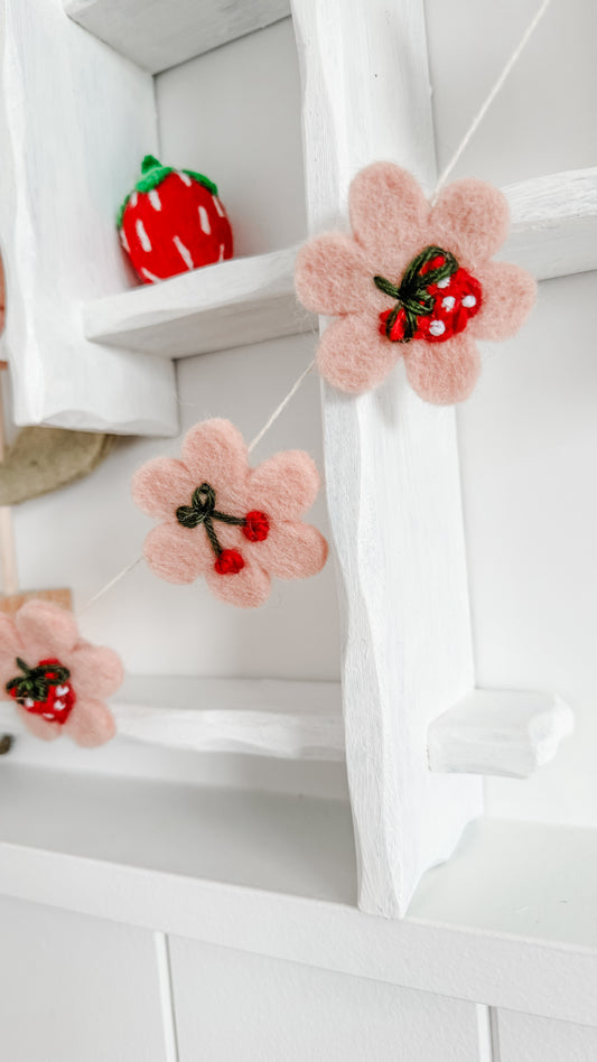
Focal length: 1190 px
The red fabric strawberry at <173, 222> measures 4.1 cm across.
